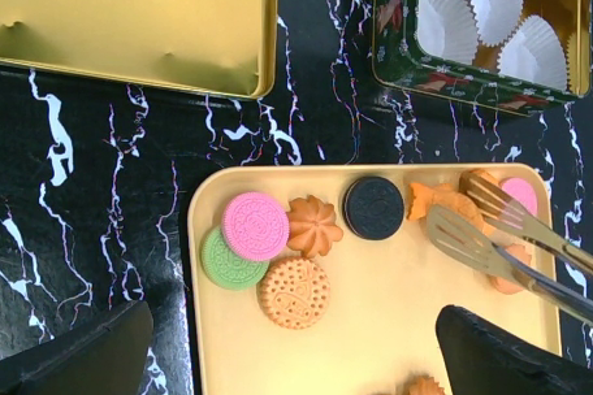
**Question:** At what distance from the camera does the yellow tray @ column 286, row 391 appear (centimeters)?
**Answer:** 33.9cm

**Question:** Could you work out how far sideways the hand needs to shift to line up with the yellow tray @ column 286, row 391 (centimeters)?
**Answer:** left 0.8cm

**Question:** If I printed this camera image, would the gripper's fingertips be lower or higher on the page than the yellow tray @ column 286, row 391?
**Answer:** higher

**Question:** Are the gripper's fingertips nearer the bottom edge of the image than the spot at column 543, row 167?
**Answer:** yes

